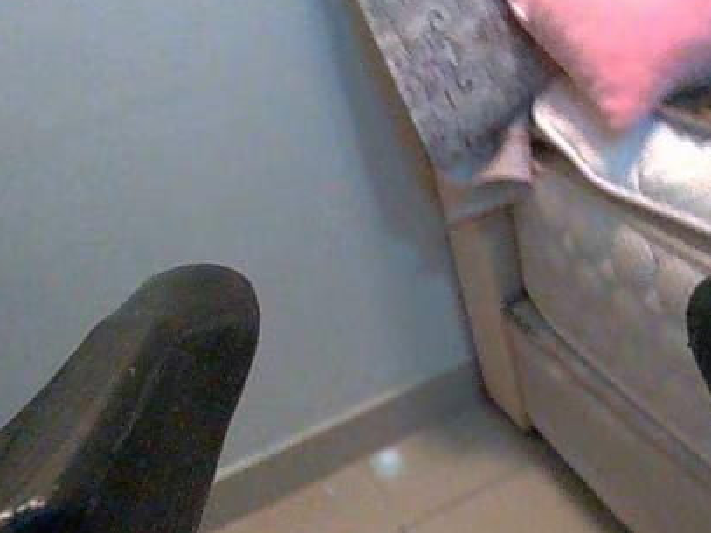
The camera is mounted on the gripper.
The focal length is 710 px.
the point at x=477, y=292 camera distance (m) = 1.106
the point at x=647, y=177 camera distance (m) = 0.659
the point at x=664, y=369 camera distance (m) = 0.704
